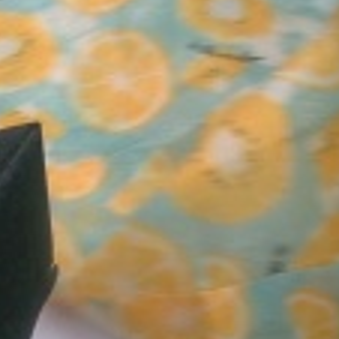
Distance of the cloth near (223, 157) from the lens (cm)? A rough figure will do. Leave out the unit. 27
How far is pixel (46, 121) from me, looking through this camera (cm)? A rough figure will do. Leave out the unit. 29
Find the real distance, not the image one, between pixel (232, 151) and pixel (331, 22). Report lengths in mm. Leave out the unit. 88
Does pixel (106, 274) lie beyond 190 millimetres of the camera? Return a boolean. True
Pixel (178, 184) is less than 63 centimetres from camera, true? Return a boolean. True
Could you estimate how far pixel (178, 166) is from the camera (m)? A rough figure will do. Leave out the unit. 0.27
